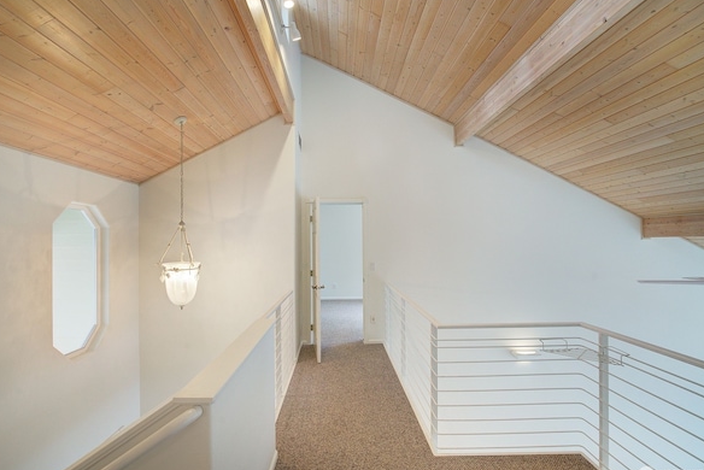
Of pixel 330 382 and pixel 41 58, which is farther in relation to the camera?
pixel 330 382

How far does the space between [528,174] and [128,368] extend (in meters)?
5.90

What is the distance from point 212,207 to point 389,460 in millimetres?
3280

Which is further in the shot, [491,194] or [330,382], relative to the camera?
[491,194]

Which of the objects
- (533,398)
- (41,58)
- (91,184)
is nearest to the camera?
(41,58)

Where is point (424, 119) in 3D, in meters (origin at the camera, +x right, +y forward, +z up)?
(1.06, 4.58, 1.69)

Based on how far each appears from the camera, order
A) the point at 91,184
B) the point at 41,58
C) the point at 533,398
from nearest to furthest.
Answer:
the point at 41,58 < the point at 91,184 < the point at 533,398

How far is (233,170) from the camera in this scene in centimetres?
385

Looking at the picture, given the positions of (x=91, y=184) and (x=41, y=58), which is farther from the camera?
(x=91, y=184)

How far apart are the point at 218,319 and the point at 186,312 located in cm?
42

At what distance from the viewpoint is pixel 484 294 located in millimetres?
4483

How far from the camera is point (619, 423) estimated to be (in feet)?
14.7

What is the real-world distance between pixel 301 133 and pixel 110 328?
346 cm

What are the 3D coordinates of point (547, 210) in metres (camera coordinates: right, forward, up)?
(2.80, 4.51, 0.35)

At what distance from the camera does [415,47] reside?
11.1ft

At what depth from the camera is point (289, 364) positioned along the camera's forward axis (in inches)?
134

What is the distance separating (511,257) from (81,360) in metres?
5.38

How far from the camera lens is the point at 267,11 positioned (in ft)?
7.79

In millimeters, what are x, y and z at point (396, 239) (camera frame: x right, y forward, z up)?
(635, 4518, -66)

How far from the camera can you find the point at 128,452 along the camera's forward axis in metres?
0.94

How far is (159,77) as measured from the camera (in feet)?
7.61

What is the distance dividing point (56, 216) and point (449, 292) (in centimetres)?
463

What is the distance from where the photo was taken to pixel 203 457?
1078mm
